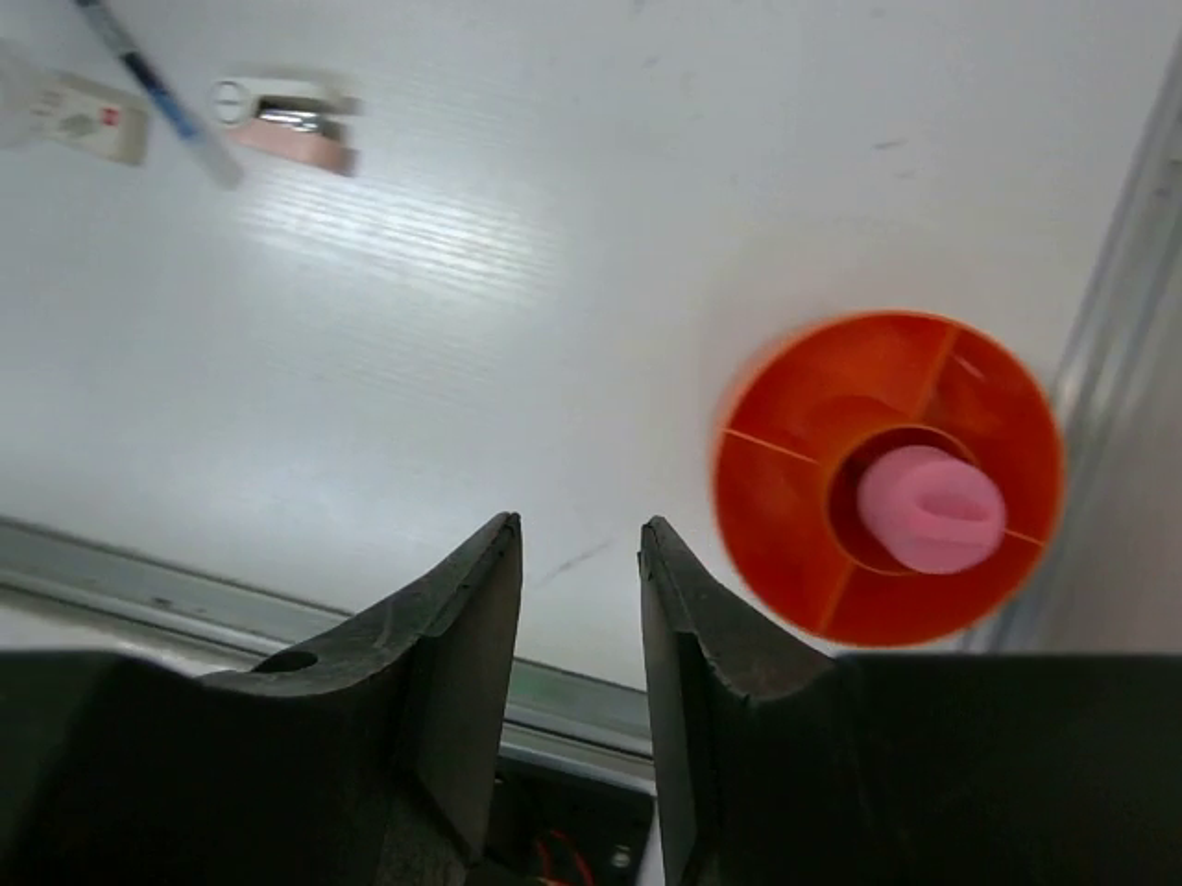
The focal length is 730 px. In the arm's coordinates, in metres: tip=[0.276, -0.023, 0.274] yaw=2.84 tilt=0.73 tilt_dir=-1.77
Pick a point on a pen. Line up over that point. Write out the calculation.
Pen: at (198, 139)
Going straight down, the gripper lands at: (642, 405)
Gap right in the picture: about -0.247 m
Gap up in the picture: about 0.147 m
Picture right, in the arm's axes = (cos(yaw), sin(yaw)) = (cos(2.84), sin(2.84)) = (-0.955, 0.297)
Picture up, in the arm's axes = (-sin(yaw), cos(yaw)) = (-0.297, -0.955)
Move = gap right * picture right + gap up * picture up = -0.247 * (-0.955, 0.297) + 0.147 * (-0.297, -0.955) = (0.192, -0.214) m
New position = tip + move = (0.276, -0.023) + (0.192, -0.214) = (0.468, -0.237) m
Distance to move = sqrt(0.192^2 + (-0.214)^2) = 0.288 m
Lined up to begin with (within 0.02 m)? 0.288 >= 0.02, so no
